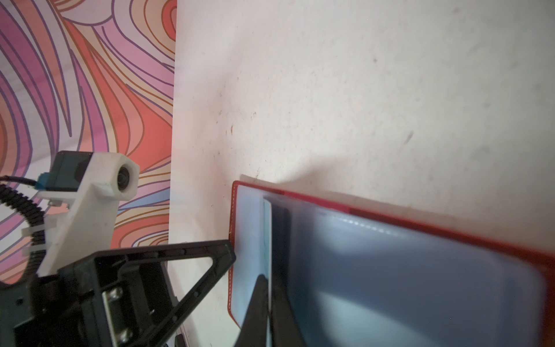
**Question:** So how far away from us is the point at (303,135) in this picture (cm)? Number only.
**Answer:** 10.2

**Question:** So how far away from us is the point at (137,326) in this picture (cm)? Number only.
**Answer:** 11.3

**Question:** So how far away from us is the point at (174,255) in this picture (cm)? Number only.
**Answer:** 13.3

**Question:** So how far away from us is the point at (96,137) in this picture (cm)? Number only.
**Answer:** 40.3

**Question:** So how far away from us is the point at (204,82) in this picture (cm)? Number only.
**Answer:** 24.4

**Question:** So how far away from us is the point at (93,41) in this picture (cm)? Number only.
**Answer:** 38.2

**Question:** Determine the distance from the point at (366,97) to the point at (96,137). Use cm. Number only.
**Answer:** 51.2

